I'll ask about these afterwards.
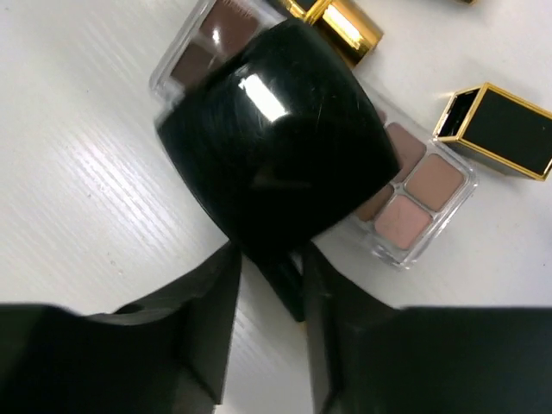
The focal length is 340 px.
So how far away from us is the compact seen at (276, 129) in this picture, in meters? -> 0.099
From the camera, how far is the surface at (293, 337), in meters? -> 0.158
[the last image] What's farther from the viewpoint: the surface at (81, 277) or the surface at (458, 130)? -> surface at (81, 277)
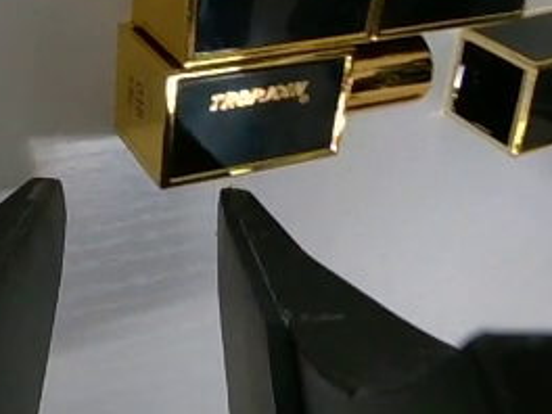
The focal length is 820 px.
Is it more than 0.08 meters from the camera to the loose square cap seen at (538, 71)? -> Yes.
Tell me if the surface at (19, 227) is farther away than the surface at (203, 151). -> No.
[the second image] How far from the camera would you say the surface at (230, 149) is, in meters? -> 0.145
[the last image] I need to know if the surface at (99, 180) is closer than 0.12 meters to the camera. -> No.
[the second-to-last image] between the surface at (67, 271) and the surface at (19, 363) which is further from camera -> surface at (67, 271)
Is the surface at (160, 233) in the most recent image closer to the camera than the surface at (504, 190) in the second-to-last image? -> No.
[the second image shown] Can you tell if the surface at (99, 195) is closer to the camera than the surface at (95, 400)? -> Yes.
